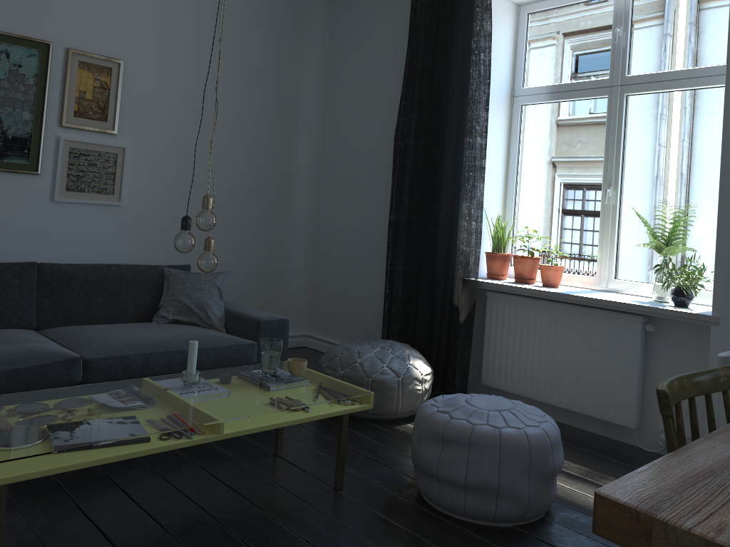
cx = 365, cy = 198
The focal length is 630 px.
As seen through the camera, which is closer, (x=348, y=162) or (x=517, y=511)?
(x=517, y=511)

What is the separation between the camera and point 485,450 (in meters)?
2.32

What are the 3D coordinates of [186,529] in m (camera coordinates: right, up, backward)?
(-0.61, -1.13, -2.14)

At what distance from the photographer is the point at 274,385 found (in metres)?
10.6

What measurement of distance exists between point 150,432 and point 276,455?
313 inches

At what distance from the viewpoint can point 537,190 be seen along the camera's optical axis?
171 inches

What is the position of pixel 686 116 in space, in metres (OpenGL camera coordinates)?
(1.88, 0.48, -3.67)

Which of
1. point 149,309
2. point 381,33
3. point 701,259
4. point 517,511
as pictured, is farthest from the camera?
point 381,33

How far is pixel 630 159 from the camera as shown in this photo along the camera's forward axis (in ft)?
12.8

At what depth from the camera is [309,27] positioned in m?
5.22

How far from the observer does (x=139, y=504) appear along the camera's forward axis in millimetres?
2287

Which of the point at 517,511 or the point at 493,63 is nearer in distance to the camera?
the point at 517,511

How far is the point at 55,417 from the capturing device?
9.75 m

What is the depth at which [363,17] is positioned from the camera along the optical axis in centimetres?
509

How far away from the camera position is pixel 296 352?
5.01 m

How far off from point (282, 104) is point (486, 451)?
3410 mm

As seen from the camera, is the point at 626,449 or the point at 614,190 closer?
the point at 626,449

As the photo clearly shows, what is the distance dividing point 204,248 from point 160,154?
2268mm

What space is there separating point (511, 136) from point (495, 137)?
0.17 m

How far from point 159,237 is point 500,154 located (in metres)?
2.47

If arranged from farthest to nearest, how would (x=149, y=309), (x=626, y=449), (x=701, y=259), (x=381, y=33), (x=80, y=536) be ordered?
(x=381, y=33), (x=149, y=309), (x=701, y=259), (x=626, y=449), (x=80, y=536)

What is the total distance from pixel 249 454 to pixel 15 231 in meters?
2.06

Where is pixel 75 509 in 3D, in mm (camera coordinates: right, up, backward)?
(-1021, -1099, -2216)
